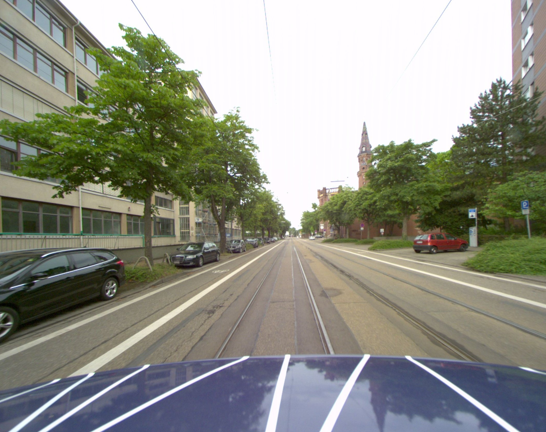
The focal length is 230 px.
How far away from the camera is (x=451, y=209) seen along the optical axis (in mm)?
22939

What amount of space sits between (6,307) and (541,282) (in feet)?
42.8

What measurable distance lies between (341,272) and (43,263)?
9143 mm

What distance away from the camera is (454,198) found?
67.4 ft

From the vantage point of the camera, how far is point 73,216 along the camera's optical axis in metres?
21.9

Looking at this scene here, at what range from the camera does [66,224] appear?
27179mm

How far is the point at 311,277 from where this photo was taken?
8.78m

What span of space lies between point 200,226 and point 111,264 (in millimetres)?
35542

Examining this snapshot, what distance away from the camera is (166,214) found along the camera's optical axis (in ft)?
121

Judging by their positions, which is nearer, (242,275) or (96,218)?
(242,275)

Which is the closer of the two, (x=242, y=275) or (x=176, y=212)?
(x=242, y=275)

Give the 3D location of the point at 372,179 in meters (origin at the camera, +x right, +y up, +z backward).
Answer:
(10.64, 3.82, -24.53)

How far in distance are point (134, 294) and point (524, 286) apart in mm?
12259

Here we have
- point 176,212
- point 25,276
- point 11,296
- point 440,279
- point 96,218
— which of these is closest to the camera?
point 11,296

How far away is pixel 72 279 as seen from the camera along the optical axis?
5713mm

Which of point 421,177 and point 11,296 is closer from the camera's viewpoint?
point 11,296

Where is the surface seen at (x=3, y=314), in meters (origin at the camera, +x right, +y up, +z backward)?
(-4.72, -1.74, -4.33)

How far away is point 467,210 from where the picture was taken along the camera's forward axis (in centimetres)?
1888

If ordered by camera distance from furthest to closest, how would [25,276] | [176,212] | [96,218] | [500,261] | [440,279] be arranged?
[176,212] > [96,218] > [500,261] > [440,279] > [25,276]

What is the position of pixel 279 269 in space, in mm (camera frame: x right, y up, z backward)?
(387, -2665, -11458)

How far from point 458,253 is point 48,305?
20343mm

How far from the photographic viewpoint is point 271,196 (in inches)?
1920

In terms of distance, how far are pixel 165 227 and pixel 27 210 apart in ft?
60.0
